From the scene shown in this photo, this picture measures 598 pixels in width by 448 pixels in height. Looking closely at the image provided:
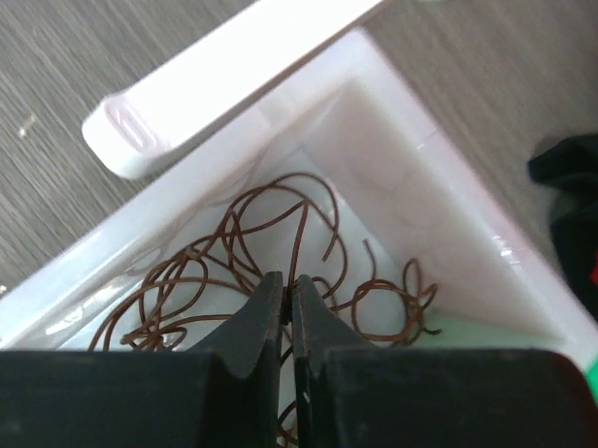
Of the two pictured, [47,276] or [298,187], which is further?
[298,187]

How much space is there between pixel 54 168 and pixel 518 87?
22.4 cm

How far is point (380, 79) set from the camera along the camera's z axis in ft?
0.39

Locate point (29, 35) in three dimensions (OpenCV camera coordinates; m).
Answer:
(-0.113, -0.079, 0.174)

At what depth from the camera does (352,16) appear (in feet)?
0.60

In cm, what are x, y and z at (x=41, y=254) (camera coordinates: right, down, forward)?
(-10.5, 1.2, 16.9)

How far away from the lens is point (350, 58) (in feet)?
0.39

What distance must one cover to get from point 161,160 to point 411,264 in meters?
0.11

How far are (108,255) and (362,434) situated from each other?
87 millimetres

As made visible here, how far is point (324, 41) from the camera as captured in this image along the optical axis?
179 mm

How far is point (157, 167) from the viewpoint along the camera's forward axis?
167 mm

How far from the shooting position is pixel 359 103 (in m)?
0.12

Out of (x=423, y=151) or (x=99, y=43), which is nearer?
(x=423, y=151)

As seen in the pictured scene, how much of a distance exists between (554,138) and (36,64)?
248 mm

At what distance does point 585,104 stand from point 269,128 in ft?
0.65

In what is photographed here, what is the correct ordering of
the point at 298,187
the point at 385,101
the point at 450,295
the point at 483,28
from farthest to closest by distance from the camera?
the point at 483,28 > the point at 298,187 > the point at 450,295 > the point at 385,101

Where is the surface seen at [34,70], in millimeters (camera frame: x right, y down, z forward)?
(-110, -64, 173)

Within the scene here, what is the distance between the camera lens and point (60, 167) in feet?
0.57

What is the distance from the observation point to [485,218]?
124 millimetres

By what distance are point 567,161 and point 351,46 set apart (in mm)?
142

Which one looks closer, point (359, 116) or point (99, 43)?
point (359, 116)

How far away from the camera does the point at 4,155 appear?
169mm

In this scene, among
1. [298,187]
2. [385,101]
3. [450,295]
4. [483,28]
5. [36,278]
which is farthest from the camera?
[483,28]
